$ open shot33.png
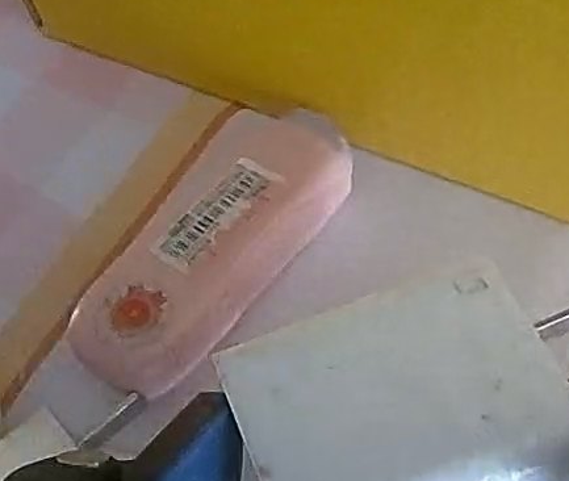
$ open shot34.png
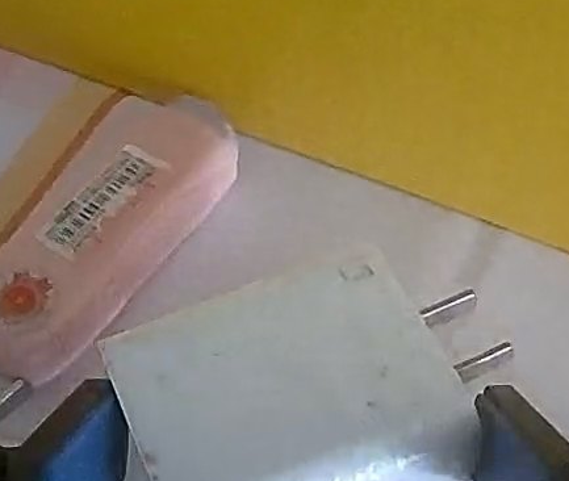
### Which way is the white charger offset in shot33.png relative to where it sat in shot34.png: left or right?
right

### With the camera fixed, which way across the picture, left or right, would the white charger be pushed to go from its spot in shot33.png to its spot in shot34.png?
left

